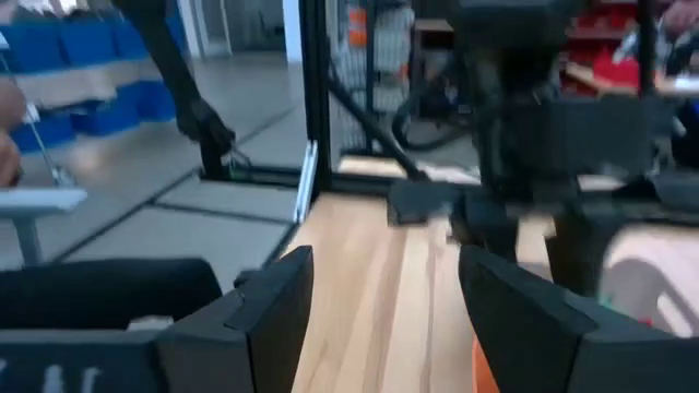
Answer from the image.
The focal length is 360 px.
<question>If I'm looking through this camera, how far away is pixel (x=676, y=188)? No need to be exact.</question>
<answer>Approx. 20 cm.</answer>
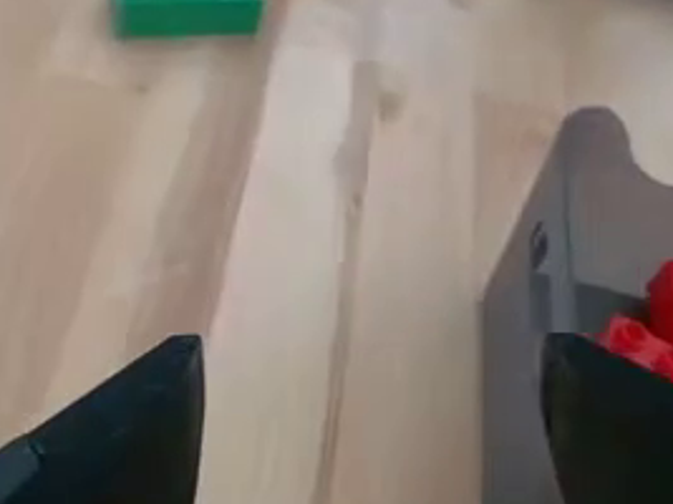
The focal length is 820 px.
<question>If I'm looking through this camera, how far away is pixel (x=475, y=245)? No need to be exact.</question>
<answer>Approx. 32 cm.</answer>
